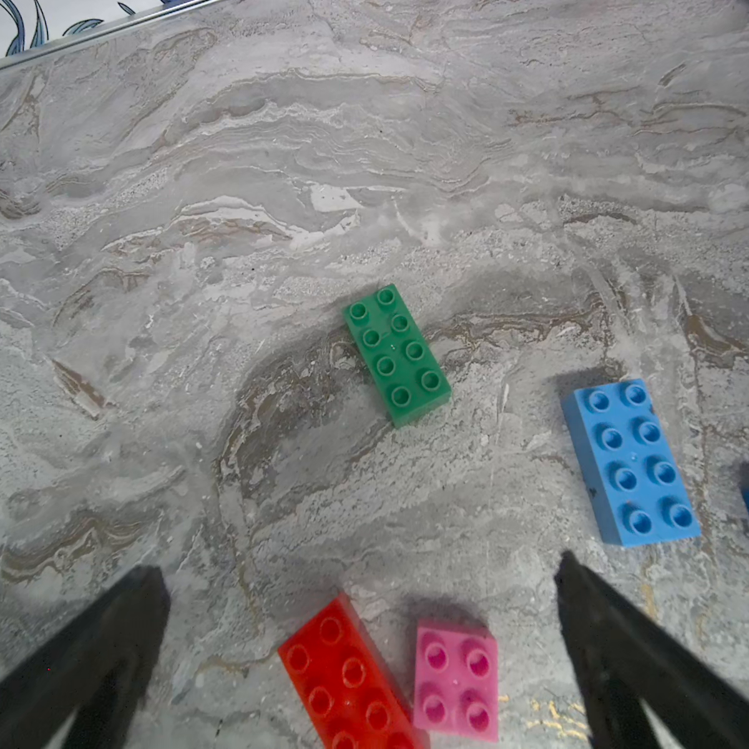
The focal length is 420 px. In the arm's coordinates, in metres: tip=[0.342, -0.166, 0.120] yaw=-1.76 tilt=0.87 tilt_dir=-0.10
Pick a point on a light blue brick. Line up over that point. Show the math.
Light blue brick: pixel (626, 459)
Spot straight below the gripper: (385, 566)
Offset right in the picture ≈ 0.107 m
Offset up in the picture ≈ 0.041 m
Picture right, in the arm's axes = (cos(yaw), sin(yaw)) = (cos(-1.76), sin(-1.76)) = (-0.188, -0.982)
Picture up, in the arm's axes = (-sin(yaw), cos(yaw)) = (0.982, -0.188)
Move = offset right * picture right + offset up * picture up = 0.107 * (-0.188, -0.982) + 0.041 * (0.982, -0.188) = (0.020, -0.113) m
New position = tip + move = (0.342, -0.166) + (0.020, -0.113) = (0.362, -0.279) m
Distance to move = sqrt(0.020^2 + (-0.113)^2) = 0.115 m
Lined up before moving (within 0.02 m)? 0.115 >= 0.02, so no
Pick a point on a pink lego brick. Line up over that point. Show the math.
Pink lego brick: pixel (455, 651)
Spot straight below the gripper: (385, 566)
Offset right in the picture ≈ 0.028 m
Offset up in the picture ≈ -0.028 m
Picture right, in the arm's axes = (cos(yaw), sin(yaw)) = (cos(-1.76), sin(-1.76)) = (-0.188, -0.982)
Picture up, in the arm's axes = (-sin(yaw), cos(yaw)) = (0.982, -0.188)
Move = offset right * picture right + offset up * picture up = 0.028 * (-0.188, -0.982) + (-0.028) * (0.982, -0.188) = (-0.033, -0.022) m
New position = tip + move = (0.342, -0.166) + (-0.033, -0.022) = (0.309, -0.188) m
Distance to move = sqrt((-0.033)^2 + (-0.022)^2) = 0.040 m
Lined up before moving (within 0.02 m)? 0.040 >= 0.02, so no
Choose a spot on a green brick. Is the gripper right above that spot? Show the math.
Green brick: pixel (392, 347)
Spot straight below the gripper: (385, 566)
Offset right in the picture ≈ 0.007 m
Offset up in the picture ≈ 0.096 m
Picture right, in the arm's axes = (cos(yaw), sin(yaw)) = (cos(-1.76), sin(-1.76)) = (-0.188, -0.982)
Picture up, in the arm's axes = (-sin(yaw), cos(yaw)) = (0.982, -0.188)
Move = offset right * picture right + offset up * picture up = 0.007 * (-0.188, -0.982) + 0.096 * (0.982, -0.188) = (0.093, -0.025) m
New position = tip + move = (0.342, -0.166) + (0.093, -0.025) = (0.435, -0.191) m
Distance to move = sqrt(0.093^2 + (-0.025)^2) = 0.096 m
Lined up (within 0.02 m)? 0.096 >= 0.02, so no
